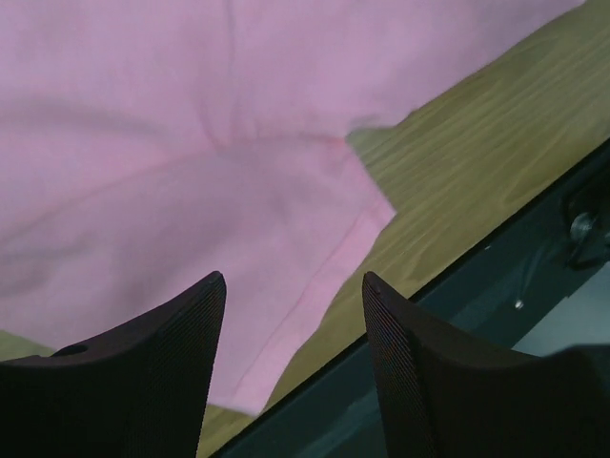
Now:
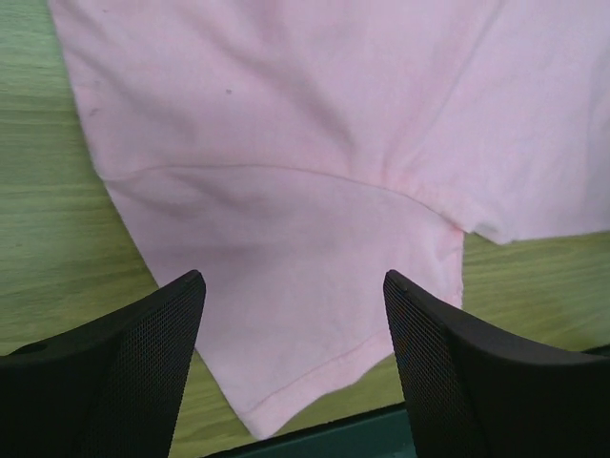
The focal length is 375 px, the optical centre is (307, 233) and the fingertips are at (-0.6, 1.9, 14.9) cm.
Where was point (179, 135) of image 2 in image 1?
out of view
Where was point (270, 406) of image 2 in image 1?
[248, 386]
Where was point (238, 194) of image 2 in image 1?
[70, 240]
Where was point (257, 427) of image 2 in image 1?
[247, 408]
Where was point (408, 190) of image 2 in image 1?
[247, 134]
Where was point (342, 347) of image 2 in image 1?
[286, 305]
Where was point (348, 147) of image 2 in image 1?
[151, 134]
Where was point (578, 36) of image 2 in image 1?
out of view
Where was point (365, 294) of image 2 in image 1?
[276, 250]
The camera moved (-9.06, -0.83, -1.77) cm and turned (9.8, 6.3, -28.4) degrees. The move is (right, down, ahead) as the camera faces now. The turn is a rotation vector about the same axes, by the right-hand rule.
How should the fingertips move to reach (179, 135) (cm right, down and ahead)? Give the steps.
Match in image 1: out of view, so can't triangulate
Depth ~ 16.3 cm
Right of the camera = (x - centre x) * depth / focal length = (179 - 307) * 16.3 / 375 = -5.6 cm
Down from the camera = (y - centre y) * depth / focal length = (135 - 233) * 16.3 / 375 = -4.3 cm
From the fingertips = (right, down, depth) - fingertips = (-5.6, -4.3, 16.3) - (-0.6, 1.9, 14.9) = (-5.0, -6.2, 1.4) cm
If I closed now, would that point be between the fingertips? no
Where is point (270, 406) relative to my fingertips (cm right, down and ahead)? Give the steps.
Match in image 1: (248, 386)
Lens distortion: small
Corrected for the turn = (248, 386) rotated by (-9.8, -6.3, 28.4) degrees = (108, 407)
Parallax in x = 108 - 270 = -162 px
Pixels from centre = 108 - 307 = -199 px
Depth = (focal length * move right - pixels from centre * move ahead) / parallax = (375 * (-9.06) - (-199) * (-1.77)) / (-162) = (-3397.5 - 352.23) / (-162) = -3749.73 / (-162) = 23.1 cm
Right of the camera = (x - centre x) * depth / focal length = (270 - 307) * 23.1 / 375 = -2.3 cm
Down from the camera = (y - centre y) * depth / focal length = (406 - 233) * 23.1 / 375 = 10.7 cm
From the fingertips = (right, down, depth) - fingertips = (-2.3, 10.7, 23.1) - (-0.6, 1.9, 14.9) = (-1.7, 8.8, 8.2) cm
If I closed now, would that point be between the fingertips? no
